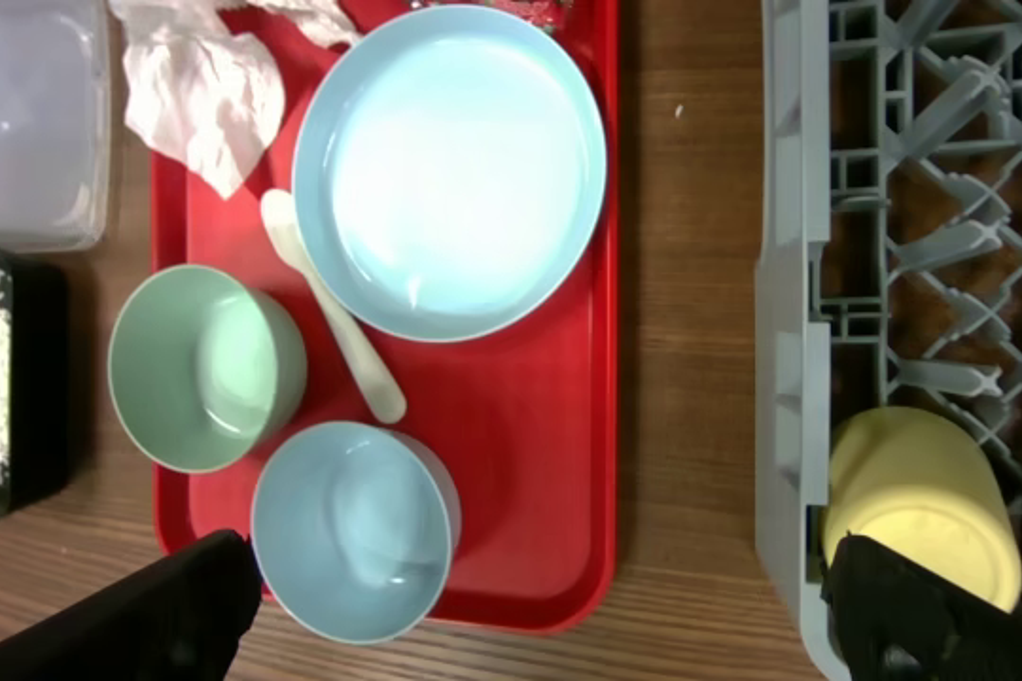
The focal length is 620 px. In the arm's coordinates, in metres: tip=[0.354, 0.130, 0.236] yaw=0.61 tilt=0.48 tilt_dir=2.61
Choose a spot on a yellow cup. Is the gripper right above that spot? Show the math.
Yellow cup: pixel (916, 498)
Going straight down, the gripper lands at: (638, 407)
Error right in the picture ≈ 0.100 m
Error up in the picture ≈ -0.017 m
Picture right, in the arm's axes = (cos(yaw), sin(yaw)) = (cos(0.61), sin(0.61)) = (0.820, 0.573)
Picture up, in the arm's axes = (-sin(yaw), cos(yaw)) = (-0.573, 0.820)
Move = error right × picture right + error up × picture up = 0.100 × (0.820, 0.573) + (-0.017) × (-0.573, 0.820) = (0.092, 0.043) m
Target = tip + move = (0.354, 0.130) + (0.092, 0.043) = (0.446, 0.173) m
Distance to move = √(0.092² + 0.043²) = 0.102 m
Lined up (within 0.02 m)? 0.102 ≥ 0.02, so no
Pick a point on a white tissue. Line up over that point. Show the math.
White tissue: pixel (201, 74)
Going straight down, the gripper lands at: (638, 407)
Error right in the picture ≈ -0.261 m
Error up in the picture ≈ 0.198 m
Picture right, in the arm's axes = (cos(yaw), sin(yaw)) = (cos(0.61), sin(0.61)) = (0.820, 0.573)
Picture up, in the arm's axes = (-sin(yaw), cos(yaw)) = (-0.573, 0.820)
Move = error right × picture right + error up × picture up = -0.261 × (0.820, 0.573) + 0.198 × (-0.573, 0.820) = (-0.327, 0.013) m
Target = tip + move = (0.354, 0.130) + (-0.327, 0.013) = (0.027, 0.143) m
Distance to move = √((-0.327)² + 0.013²) = 0.327 m
Lined up to begin with (within 0.02 m)? 0.327 ≥ 0.02, so no
